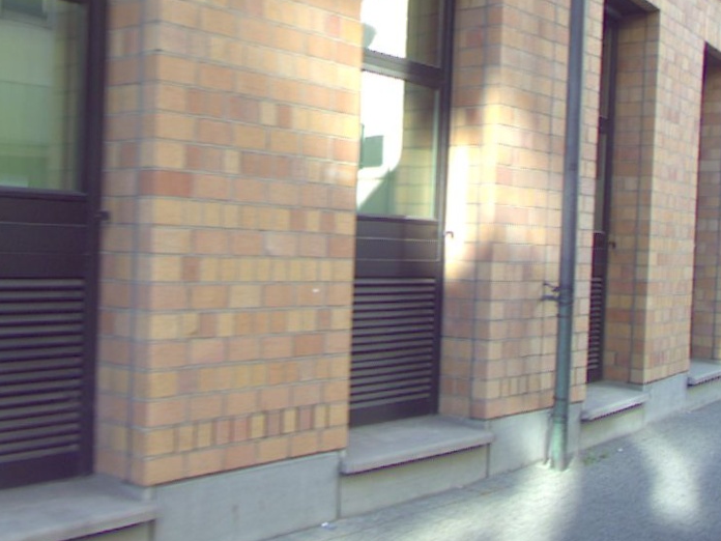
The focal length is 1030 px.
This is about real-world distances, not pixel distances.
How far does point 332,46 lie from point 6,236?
2.07 metres

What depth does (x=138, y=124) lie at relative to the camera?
457 centimetres

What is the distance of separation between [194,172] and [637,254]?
5775 millimetres

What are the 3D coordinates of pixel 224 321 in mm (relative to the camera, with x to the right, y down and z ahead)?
(-655, 236, 4894)

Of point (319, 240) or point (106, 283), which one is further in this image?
point (319, 240)

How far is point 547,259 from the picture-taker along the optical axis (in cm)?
748

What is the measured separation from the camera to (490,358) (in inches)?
274

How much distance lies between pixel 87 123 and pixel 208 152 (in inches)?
22.6

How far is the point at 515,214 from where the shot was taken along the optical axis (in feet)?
23.3

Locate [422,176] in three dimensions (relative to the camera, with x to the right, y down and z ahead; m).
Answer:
(0.41, -0.62, 7.20)

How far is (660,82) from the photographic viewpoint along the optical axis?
939 cm

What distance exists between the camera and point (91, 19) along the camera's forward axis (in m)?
4.53

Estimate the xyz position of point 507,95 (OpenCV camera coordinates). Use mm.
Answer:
(933, -1097, 6928)

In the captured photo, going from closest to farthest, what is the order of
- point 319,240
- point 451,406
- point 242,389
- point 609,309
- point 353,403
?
point 242,389 < point 319,240 < point 353,403 < point 451,406 < point 609,309

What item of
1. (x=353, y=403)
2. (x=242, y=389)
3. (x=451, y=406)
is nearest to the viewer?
(x=242, y=389)

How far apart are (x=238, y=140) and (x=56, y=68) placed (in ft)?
3.03

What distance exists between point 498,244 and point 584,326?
4.62ft

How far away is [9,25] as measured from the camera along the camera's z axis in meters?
4.47

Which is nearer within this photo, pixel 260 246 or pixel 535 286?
pixel 260 246

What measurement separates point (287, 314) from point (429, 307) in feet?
6.39

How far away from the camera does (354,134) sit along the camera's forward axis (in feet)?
18.5

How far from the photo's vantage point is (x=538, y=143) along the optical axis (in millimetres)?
7271

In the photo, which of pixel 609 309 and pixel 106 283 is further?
pixel 609 309
